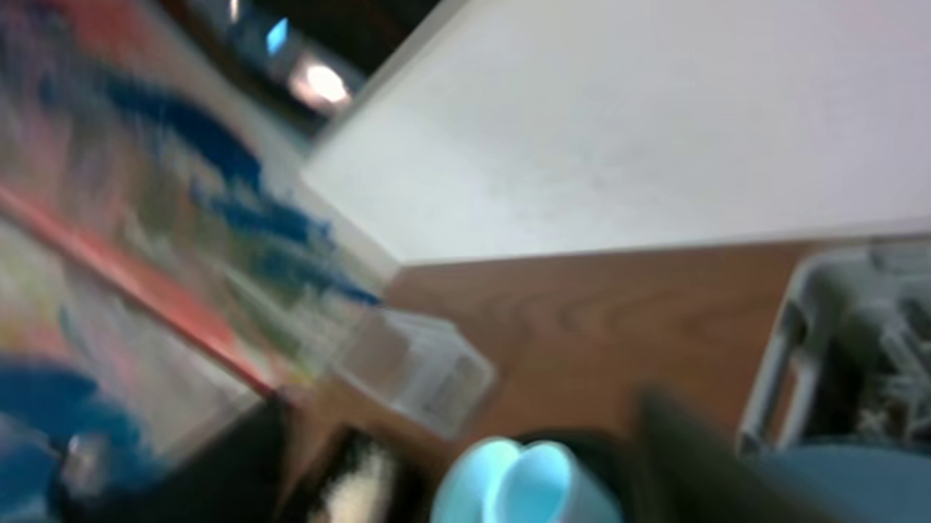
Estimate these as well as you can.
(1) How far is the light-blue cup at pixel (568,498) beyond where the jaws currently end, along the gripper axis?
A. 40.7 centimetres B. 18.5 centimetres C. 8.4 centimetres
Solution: B.
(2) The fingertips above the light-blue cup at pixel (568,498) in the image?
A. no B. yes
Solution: B.
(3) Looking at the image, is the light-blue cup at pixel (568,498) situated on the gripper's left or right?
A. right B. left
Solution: A.
